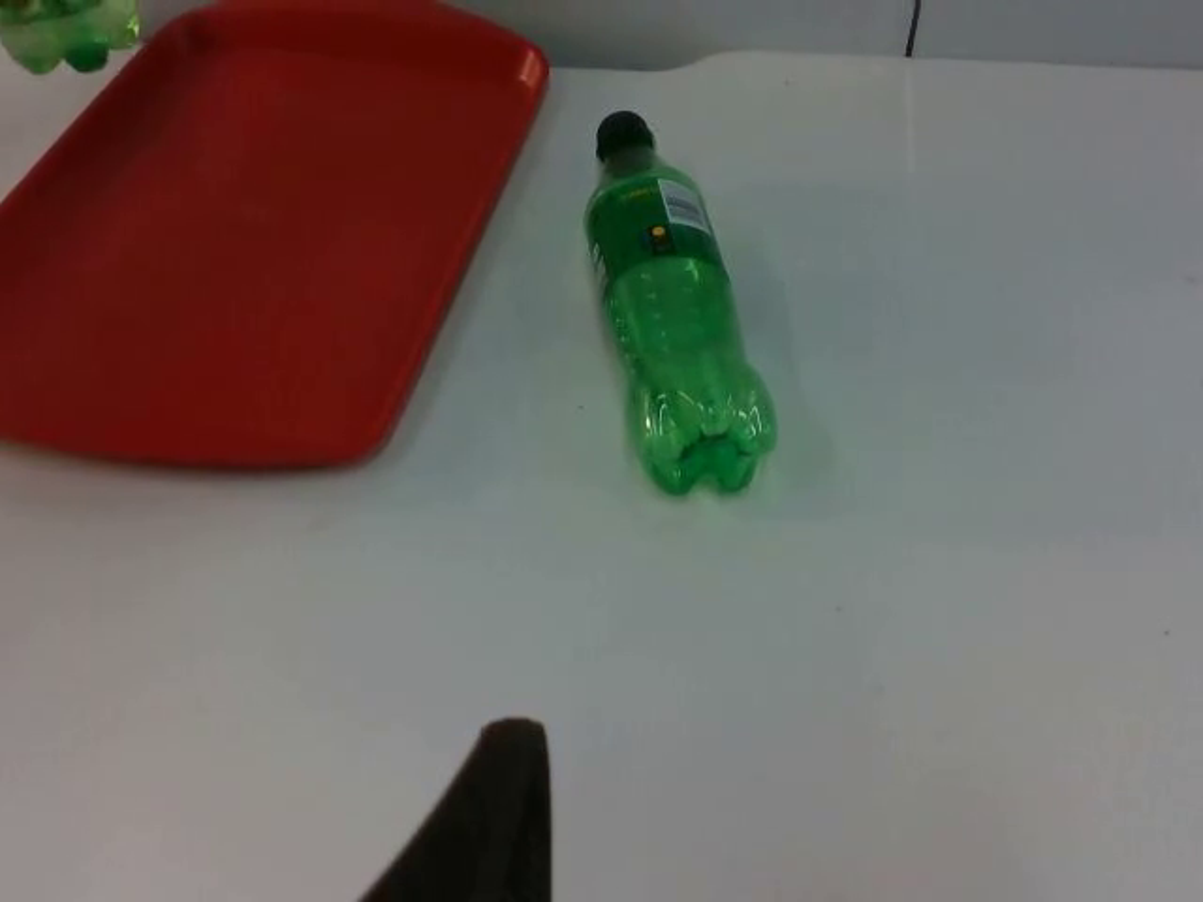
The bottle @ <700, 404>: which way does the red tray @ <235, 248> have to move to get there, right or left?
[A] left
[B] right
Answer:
B
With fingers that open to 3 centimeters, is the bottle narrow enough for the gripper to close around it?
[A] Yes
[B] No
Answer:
B
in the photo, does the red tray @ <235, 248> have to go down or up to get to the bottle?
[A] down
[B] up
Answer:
A
